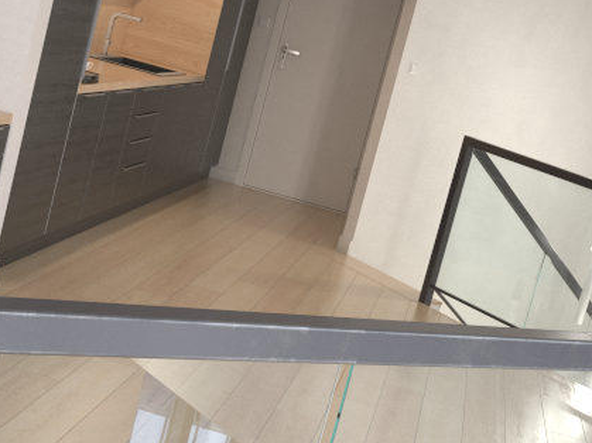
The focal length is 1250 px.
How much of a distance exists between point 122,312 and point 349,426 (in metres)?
0.43

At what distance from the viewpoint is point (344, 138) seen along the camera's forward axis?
378 inches

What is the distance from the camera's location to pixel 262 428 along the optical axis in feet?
5.35

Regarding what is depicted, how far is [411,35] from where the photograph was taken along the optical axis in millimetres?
7871

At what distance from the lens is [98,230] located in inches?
274

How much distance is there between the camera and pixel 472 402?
186 cm

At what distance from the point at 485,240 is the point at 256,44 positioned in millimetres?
3353

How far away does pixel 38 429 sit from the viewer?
1.44 metres

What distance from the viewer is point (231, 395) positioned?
159cm

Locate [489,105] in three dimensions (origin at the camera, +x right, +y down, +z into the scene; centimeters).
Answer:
(131, -79, 844)

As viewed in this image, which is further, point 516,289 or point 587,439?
point 516,289

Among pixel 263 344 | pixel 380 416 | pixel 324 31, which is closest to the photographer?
pixel 263 344

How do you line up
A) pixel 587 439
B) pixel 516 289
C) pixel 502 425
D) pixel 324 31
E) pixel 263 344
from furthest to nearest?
pixel 324 31 → pixel 516 289 → pixel 587 439 → pixel 502 425 → pixel 263 344

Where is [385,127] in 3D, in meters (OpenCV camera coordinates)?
(0.57, -0.60, 7.97)

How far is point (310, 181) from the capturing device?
9697mm

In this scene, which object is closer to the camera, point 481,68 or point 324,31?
point 481,68

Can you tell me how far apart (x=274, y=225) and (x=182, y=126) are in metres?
0.92

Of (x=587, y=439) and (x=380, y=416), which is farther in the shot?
(x=587, y=439)

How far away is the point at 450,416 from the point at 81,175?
15.5ft

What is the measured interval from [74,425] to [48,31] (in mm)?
4068

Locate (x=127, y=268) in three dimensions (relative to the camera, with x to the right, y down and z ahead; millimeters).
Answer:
(-834, 235, 6281)

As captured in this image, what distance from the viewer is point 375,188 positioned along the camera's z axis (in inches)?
318

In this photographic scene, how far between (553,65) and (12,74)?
4.62 metres
